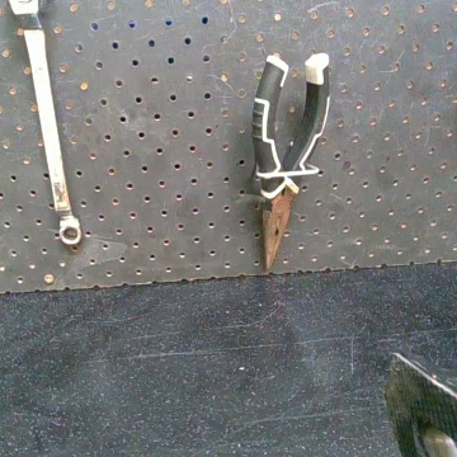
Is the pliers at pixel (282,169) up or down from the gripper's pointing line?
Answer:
In the gripper's own frame, pointing straight at the pliers at pixel (282,169) requires the gripper to move down.
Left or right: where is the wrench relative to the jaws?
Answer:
With the gripper as reference, the wrench sits to the left.
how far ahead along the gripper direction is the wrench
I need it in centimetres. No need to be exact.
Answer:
Projected onto the approach axis, the distance from the fingertips to the wrench comes to 24cm.
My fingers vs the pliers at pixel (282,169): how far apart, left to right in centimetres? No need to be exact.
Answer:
The TCP must translate sideways to align with the pliers at pixel (282,169), by 7cm right.
